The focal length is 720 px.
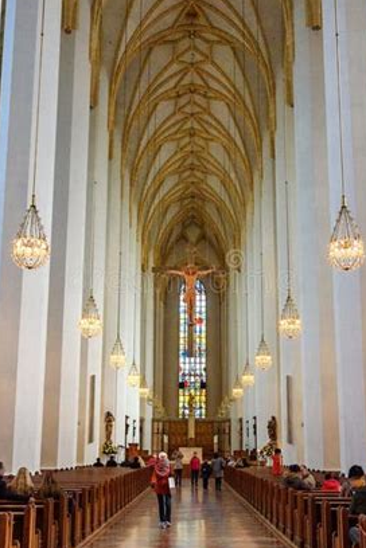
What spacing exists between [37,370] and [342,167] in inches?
280

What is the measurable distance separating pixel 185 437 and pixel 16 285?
35944 millimetres

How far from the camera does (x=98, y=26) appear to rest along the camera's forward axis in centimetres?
2314

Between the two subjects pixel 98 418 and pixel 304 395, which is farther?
pixel 98 418

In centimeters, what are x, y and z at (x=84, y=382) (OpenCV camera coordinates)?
(-297, 326, 2171)

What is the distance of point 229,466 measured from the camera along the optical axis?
2955 centimetres

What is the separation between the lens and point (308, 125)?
63.3ft

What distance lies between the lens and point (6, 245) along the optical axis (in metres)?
13.9

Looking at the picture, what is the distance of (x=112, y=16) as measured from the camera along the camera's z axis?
84.0 ft

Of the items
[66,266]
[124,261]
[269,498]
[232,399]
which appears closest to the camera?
[269,498]

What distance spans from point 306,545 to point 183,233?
4378cm

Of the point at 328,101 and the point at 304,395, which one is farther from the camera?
the point at 304,395

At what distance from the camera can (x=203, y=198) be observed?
153 feet

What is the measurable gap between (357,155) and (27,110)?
655 cm

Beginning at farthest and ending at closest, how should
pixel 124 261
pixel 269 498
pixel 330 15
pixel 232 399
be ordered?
pixel 232 399 > pixel 124 261 > pixel 330 15 > pixel 269 498

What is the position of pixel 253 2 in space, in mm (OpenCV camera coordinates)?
(2478, -9558, 25227)

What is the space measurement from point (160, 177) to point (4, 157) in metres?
27.2

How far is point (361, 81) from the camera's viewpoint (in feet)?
45.8

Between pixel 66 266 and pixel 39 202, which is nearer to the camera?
pixel 39 202

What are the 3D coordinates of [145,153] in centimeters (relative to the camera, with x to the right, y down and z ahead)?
(-188, -613, 3667)

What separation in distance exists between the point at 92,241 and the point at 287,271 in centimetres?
652

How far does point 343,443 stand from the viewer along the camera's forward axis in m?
13.2

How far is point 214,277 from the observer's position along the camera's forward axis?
158ft
